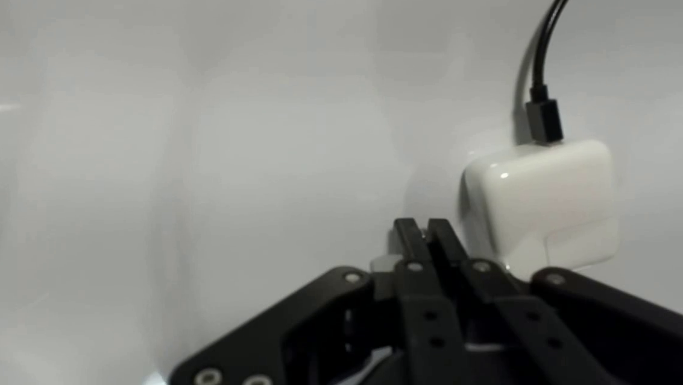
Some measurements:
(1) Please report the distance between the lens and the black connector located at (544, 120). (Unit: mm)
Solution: 152
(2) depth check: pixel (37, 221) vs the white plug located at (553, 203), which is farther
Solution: pixel (37, 221)
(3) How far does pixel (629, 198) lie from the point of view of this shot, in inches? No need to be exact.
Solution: 7
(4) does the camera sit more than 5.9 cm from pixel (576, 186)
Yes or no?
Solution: Yes
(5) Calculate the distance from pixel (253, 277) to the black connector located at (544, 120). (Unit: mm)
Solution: 129
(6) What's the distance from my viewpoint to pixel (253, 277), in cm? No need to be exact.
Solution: 19
